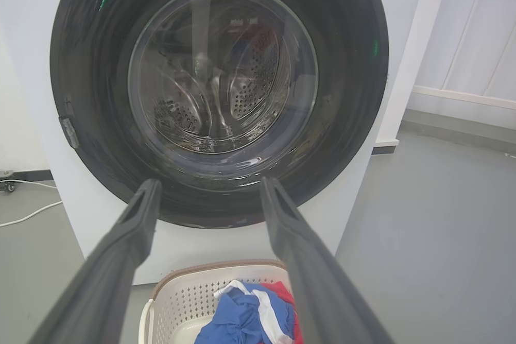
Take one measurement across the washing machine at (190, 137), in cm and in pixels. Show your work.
Actual size ≈ 59.1 cm
Edges: (41, 137), (375, 137)
Size in the image = 375 − 41 = 334 px
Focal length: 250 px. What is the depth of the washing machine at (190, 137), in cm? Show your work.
Distance = focal length × actual size / size in the image = 250 × 59.1 / 334 = 44.2 cm
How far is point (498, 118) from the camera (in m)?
1.346
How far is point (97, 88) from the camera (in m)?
0.363
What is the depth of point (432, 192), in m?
0.974
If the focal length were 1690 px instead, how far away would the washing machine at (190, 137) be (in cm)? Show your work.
Distance = focal length × actual size / size in the image = 1690 × 59.1 / 334 = 299.0 cm
